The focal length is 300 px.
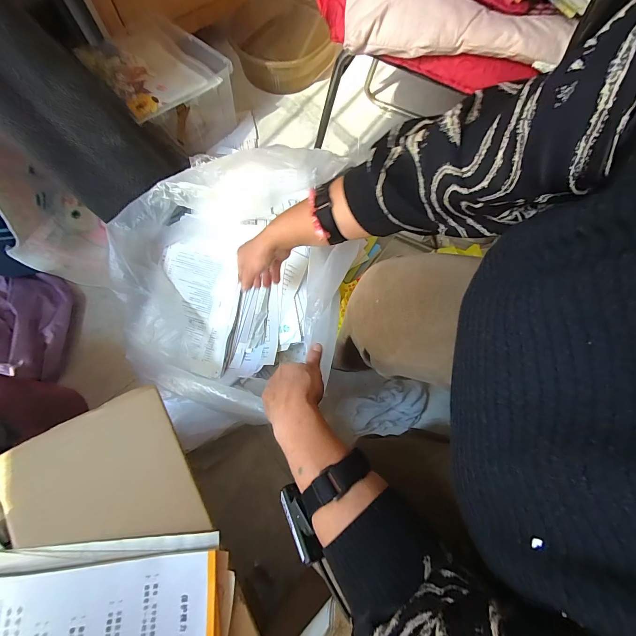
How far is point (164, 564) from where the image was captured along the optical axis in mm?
317

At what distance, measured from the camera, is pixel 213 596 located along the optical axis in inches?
12.40

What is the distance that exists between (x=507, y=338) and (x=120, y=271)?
0.68 meters

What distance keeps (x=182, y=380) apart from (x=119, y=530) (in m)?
0.26

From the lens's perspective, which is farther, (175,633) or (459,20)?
(459,20)

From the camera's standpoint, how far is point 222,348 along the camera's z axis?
0.67m

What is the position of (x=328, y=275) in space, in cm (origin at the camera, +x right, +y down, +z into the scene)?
(1.7, -7.0, 49.2)

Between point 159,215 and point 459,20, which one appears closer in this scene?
point 459,20

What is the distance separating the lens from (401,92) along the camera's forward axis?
1.02 meters

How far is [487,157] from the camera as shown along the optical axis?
237 mm

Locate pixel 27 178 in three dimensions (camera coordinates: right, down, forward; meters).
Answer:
(-0.642, -0.309, 0.665)

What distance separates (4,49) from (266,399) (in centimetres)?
72.0

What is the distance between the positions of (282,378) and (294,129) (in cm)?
99.4

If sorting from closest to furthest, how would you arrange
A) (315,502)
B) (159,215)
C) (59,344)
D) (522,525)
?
1. (522,525)
2. (315,502)
3. (159,215)
4. (59,344)

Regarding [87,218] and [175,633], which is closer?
[175,633]

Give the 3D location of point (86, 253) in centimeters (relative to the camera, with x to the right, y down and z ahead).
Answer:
(-64.4, -17.9, 83.5)

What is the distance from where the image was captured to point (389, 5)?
43.4cm

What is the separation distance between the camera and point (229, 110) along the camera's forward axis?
933mm

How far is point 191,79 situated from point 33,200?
1.665 feet

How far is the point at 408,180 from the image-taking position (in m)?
0.33

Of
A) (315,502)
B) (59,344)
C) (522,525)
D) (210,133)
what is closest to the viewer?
(522,525)

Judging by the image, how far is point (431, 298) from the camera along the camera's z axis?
0.30 metres

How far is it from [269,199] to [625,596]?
2.040 ft
